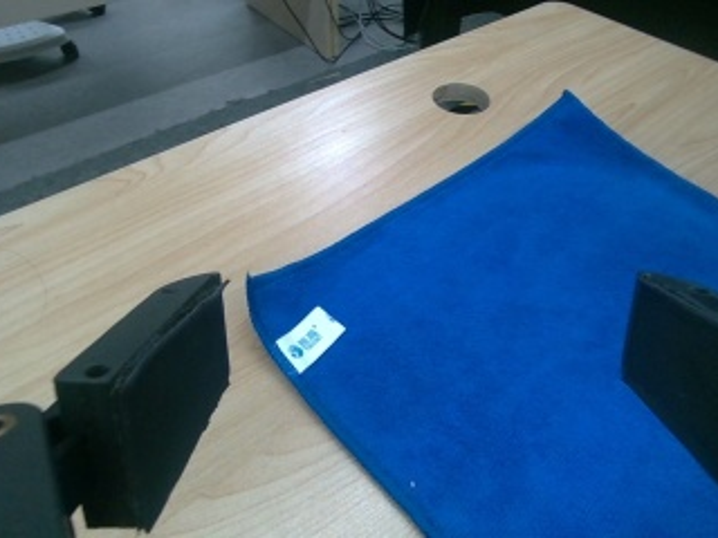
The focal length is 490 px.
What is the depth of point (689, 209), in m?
0.331
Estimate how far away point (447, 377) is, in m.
0.244
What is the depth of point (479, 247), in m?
0.301
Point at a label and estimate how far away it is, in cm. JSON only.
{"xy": [310, 339], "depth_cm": 25.2}
